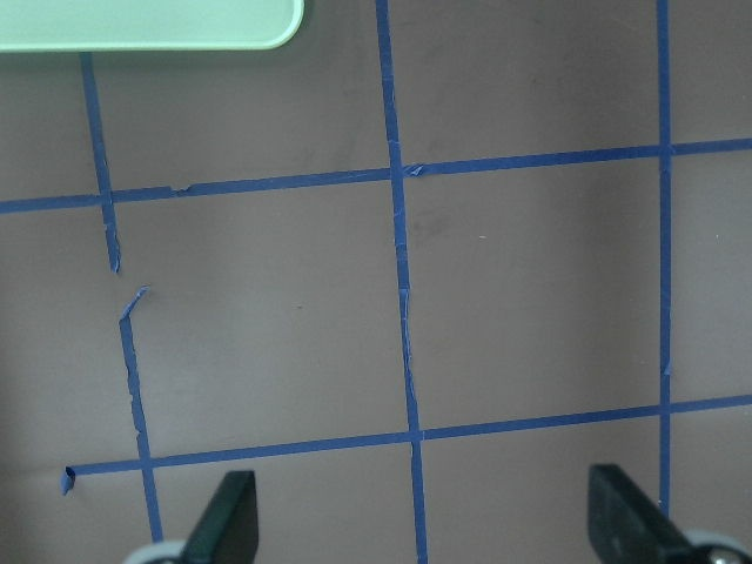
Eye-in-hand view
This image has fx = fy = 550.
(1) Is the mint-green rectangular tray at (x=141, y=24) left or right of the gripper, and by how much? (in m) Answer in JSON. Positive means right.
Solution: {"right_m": -0.202}
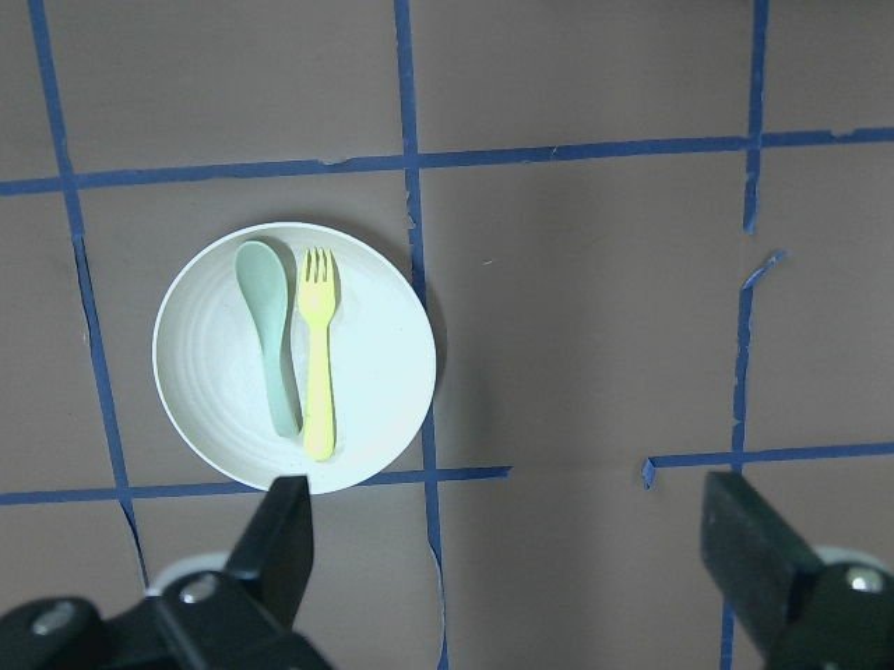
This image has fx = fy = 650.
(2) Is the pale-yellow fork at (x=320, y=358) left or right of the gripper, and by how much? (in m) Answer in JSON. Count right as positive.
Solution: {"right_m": -0.119}
